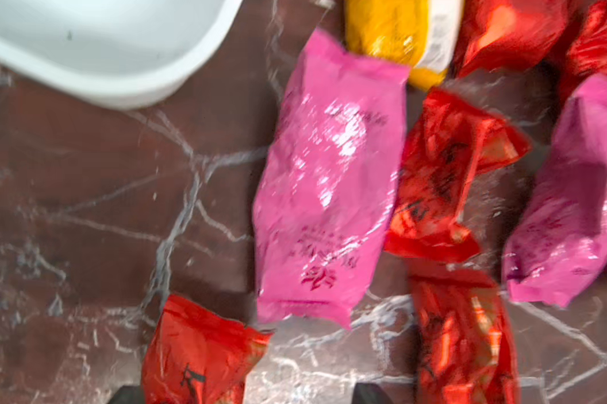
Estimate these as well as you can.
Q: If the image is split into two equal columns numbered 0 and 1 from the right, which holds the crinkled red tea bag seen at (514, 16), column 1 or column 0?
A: column 0
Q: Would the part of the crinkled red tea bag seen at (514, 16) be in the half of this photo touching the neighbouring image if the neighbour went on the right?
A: yes
